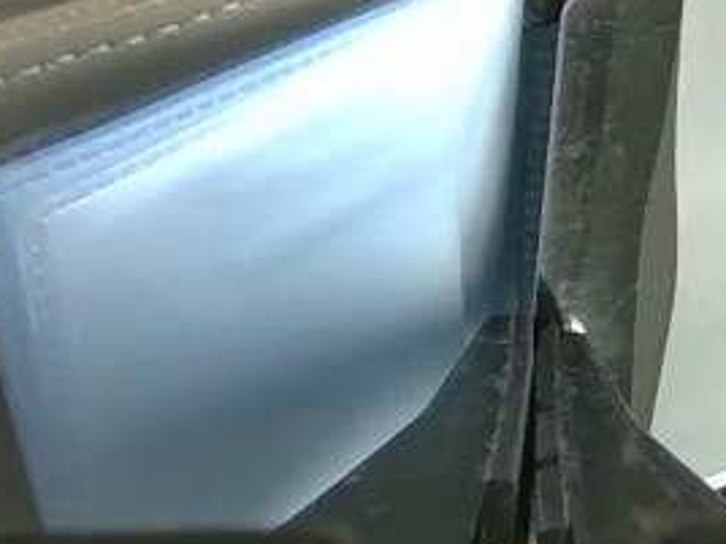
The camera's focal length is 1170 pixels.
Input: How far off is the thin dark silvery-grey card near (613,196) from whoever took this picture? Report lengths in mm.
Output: 139 mm
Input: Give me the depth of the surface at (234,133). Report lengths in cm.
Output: 10.7 cm
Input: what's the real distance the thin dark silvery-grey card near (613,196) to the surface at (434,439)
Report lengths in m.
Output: 0.051 m
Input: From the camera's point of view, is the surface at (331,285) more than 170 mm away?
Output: No
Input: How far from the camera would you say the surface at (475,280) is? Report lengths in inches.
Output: 5.3 in
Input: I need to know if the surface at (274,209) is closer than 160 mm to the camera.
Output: Yes
